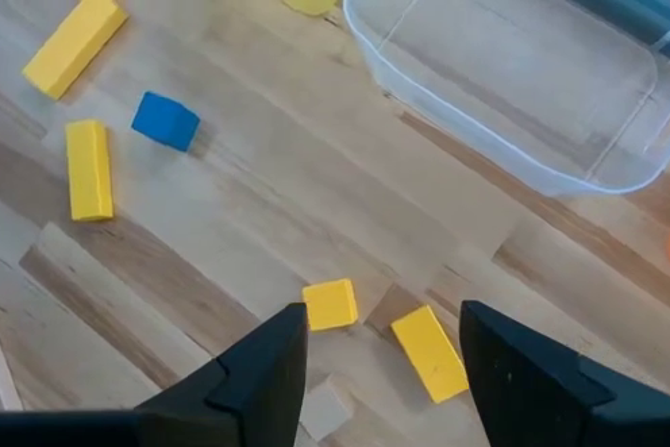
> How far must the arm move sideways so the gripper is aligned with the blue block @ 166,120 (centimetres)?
About 14.1 centimetres to the left.
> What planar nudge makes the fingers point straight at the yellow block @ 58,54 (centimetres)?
Jog 24.1 centimetres to the left and 7.5 centimetres up.
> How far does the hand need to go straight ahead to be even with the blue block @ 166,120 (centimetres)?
About 22.8 centimetres.
